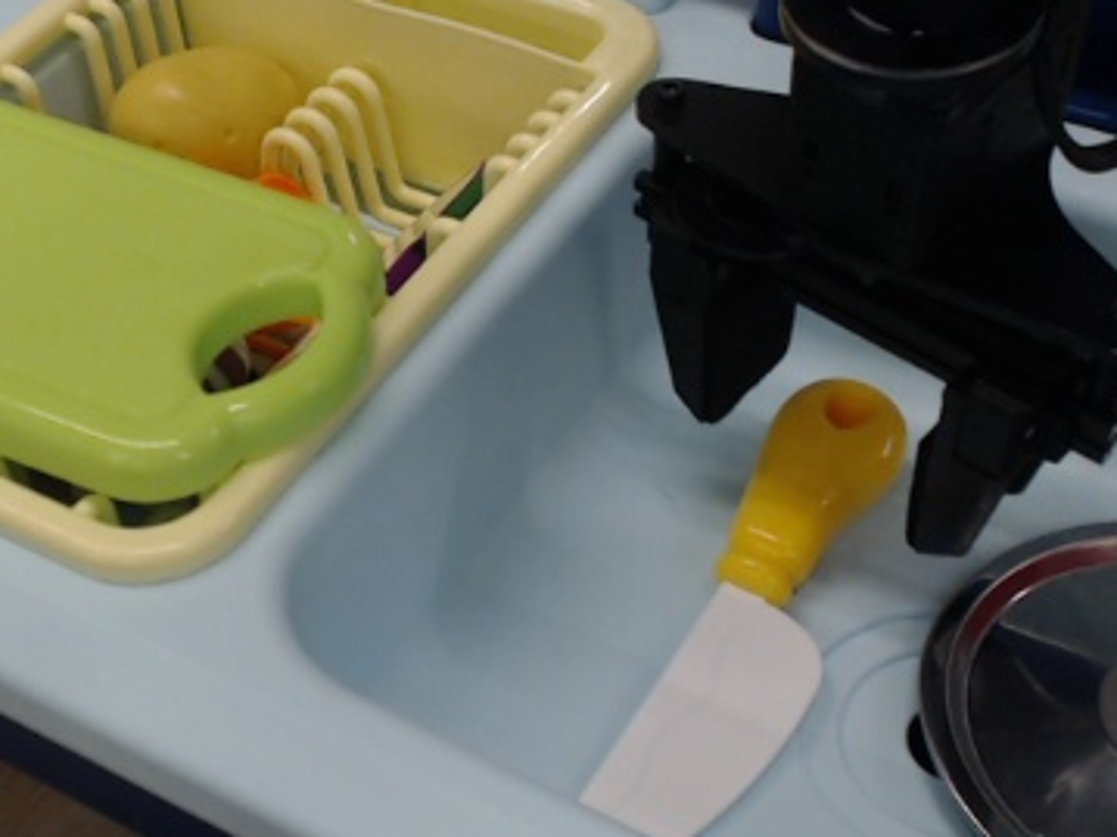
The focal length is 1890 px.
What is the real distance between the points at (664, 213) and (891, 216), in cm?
5.1
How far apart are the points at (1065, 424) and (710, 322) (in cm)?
7.0
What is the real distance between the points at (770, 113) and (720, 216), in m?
0.021
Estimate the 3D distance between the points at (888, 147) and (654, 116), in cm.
5.6
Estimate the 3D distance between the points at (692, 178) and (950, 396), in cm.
6.3
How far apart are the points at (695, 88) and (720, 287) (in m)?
0.037
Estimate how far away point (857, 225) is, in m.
0.313
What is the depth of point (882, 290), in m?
0.334
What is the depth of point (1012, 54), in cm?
27.9
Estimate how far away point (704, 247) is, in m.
0.343
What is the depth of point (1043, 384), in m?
0.312
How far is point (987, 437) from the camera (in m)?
0.318
